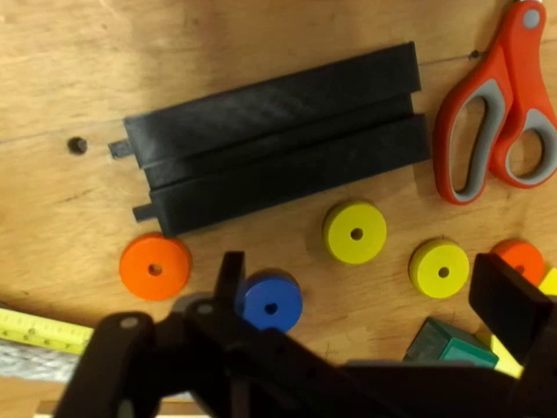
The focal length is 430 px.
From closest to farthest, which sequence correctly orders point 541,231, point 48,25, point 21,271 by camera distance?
point 48,25, point 21,271, point 541,231

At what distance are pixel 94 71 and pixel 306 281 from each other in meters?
0.161

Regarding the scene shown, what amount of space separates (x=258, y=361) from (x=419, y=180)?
19.4 cm

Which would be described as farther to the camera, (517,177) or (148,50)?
(517,177)

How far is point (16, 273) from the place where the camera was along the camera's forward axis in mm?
225

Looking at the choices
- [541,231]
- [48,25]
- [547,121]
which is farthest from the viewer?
[541,231]

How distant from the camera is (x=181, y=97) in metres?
0.221

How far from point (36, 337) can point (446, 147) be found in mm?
245

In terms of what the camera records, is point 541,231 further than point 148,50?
Yes

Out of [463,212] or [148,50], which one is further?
[463,212]

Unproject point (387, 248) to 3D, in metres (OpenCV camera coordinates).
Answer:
(0.067, 0.024, 0.260)

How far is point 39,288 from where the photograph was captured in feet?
0.752

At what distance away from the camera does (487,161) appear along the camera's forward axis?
0.815ft

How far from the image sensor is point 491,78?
0.773 ft

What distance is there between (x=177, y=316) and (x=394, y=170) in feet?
0.560

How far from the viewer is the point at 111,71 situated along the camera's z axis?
0.212m

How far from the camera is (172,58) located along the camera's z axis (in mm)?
216

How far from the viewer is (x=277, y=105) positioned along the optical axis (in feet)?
0.731

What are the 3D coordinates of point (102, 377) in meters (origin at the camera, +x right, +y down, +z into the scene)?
(-0.036, 0.034, 0.087)

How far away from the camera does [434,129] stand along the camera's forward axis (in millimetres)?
246

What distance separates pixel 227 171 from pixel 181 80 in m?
0.052

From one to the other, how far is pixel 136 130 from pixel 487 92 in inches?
7.52

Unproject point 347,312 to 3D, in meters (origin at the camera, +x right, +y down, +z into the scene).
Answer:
(0.043, 0.065, 0.265)
